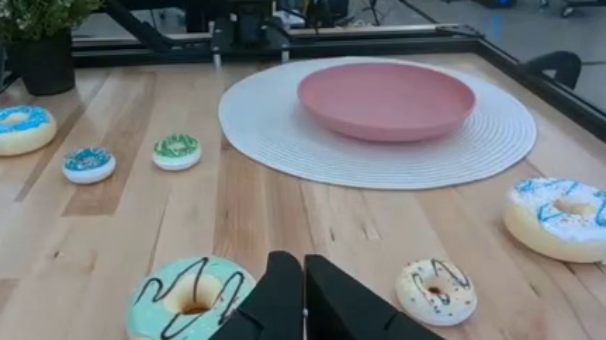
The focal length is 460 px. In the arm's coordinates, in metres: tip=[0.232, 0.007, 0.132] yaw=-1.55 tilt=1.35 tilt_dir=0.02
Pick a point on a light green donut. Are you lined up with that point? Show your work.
Light green donut: pixel (189, 301)
Where the gripper would land, going straight down: below the picture
Gap right in the picture: about -0.051 m
Gap up in the picture: about 0.112 m
Picture right, in the arm's axes = (cos(yaw), sin(yaw)) = (cos(-1.55), sin(-1.55)) = (0.021, -1.000)
Picture up, in the arm's axes = (-sin(yaw), cos(yaw)) = (1.000, 0.021)
Move = gap right * picture right + gap up * picture up = -0.051 * (0.021, -1.000) + 0.112 * (1.000, 0.021) = (0.111, 0.053) m
Goal = tip + move = (0.232, 0.007) + (0.111, 0.053) = (0.343, 0.060) m
Length of the move = sqrt(0.111^2 + 0.053^2) = 0.123 m
Lined up (within 0.02 m)? 0.123 >= 0.02, so no
